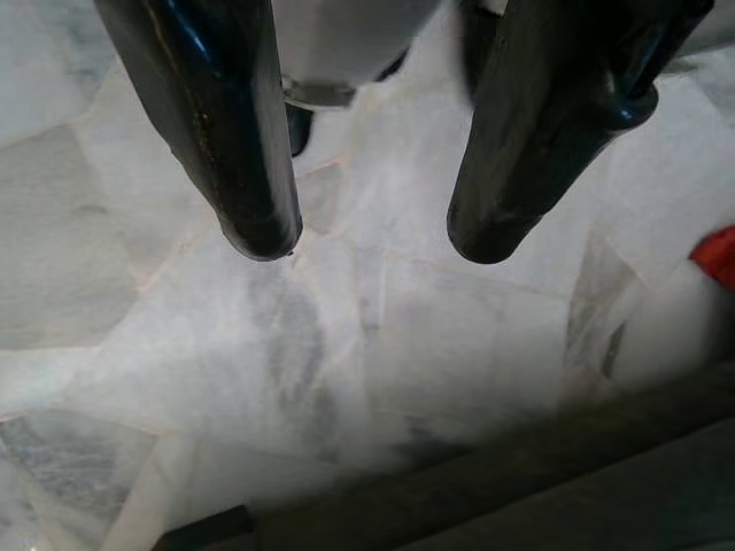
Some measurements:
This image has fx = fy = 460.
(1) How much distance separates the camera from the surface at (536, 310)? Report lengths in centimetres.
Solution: 73 centimetres
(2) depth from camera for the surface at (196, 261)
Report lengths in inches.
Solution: 23 inches
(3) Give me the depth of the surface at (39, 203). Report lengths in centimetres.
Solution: 54 centimetres
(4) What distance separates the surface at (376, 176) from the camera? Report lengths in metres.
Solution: 0.63 metres
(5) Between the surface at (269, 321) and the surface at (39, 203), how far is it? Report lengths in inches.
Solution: 12 inches
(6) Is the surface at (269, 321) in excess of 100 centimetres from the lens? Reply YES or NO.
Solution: NO
